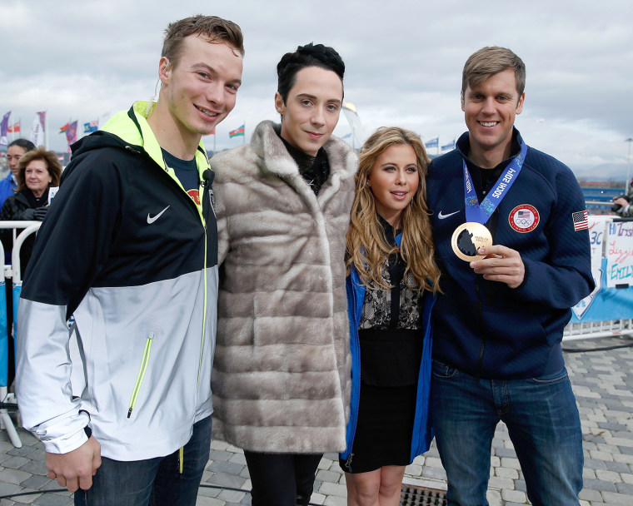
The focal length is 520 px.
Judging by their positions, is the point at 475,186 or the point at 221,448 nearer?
the point at 475,186

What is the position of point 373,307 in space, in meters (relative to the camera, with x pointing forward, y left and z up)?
(2.56, -0.28, -0.27)

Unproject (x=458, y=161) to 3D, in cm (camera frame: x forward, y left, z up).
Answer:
(262, -72, 46)

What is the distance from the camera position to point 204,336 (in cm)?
203

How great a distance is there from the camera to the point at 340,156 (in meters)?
2.49

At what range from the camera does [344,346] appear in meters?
2.35

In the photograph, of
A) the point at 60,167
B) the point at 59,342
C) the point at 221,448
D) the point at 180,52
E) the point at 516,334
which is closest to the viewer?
the point at 59,342

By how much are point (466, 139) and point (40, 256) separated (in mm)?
2004

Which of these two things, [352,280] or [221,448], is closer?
[352,280]

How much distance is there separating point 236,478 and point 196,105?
2.88m

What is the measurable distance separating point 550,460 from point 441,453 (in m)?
0.50

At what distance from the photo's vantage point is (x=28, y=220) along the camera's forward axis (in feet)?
17.3

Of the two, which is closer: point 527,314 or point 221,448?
point 527,314

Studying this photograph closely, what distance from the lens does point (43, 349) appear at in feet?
5.20

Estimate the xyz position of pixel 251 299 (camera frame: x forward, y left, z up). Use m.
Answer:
(2.15, 0.27, -0.19)

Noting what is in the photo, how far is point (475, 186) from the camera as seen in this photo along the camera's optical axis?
8.07ft

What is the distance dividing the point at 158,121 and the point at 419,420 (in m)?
1.90

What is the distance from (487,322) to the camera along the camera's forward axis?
2369 millimetres

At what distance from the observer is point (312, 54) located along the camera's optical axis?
227 cm

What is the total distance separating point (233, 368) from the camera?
2.17m

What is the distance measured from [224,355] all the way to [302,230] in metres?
0.63

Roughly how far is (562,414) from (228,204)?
176 cm

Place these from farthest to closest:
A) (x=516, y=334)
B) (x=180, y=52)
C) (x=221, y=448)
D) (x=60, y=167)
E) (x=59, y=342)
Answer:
(x=60, y=167) → (x=221, y=448) → (x=516, y=334) → (x=180, y=52) → (x=59, y=342)
